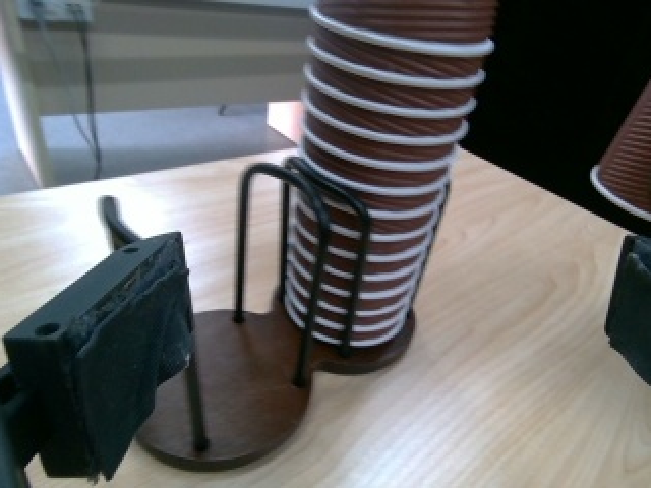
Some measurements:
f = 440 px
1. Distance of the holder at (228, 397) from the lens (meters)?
0.249 metres
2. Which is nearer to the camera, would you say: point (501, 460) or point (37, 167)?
point (501, 460)
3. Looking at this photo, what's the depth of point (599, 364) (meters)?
0.324 metres
